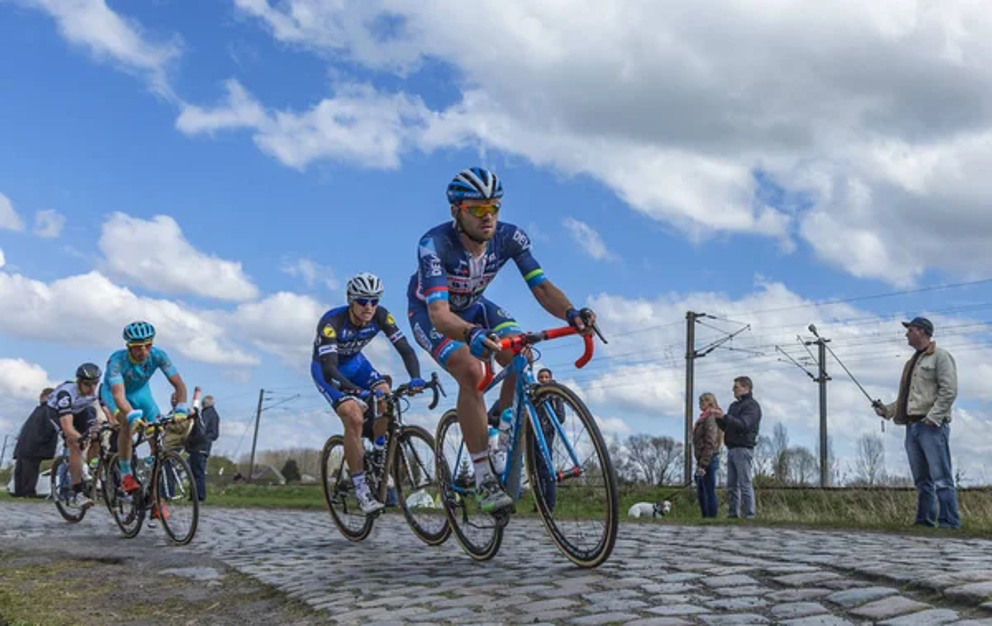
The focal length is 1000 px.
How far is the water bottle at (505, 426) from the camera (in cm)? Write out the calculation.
Opposite edges: (508, 406), (503, 450)
Real size ≈ 29.0 cm
Apparent size = sqrt((508 - 503)^2 + (450 - 406)^2) = 44 px
Distance from the camera = focal length * real size / apparent size = 1000 * 29.0 / 44 = 659.1 cm
